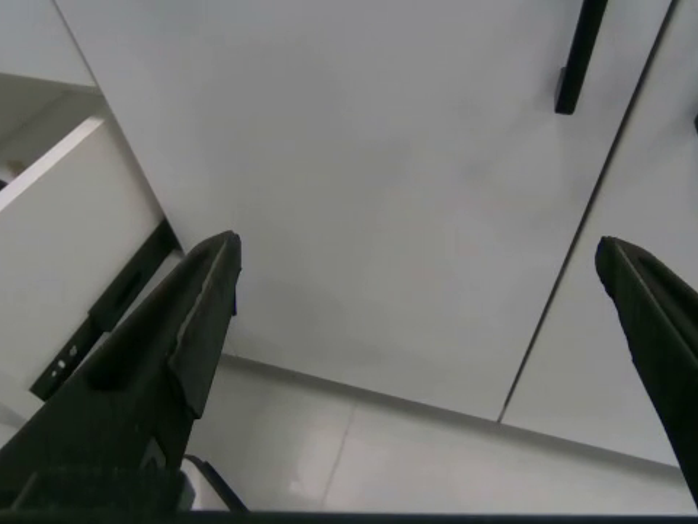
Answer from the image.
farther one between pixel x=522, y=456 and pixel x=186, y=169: Pixel x=522, y=456.
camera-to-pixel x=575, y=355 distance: 16.8in.
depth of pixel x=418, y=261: 16.0in.
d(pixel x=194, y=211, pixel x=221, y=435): 14.9in.
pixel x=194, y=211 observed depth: 18.1in.
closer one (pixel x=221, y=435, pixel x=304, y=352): Pixel x=304, y=352.
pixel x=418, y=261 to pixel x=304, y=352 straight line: 10.0in.
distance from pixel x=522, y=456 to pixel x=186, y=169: 21.5in.
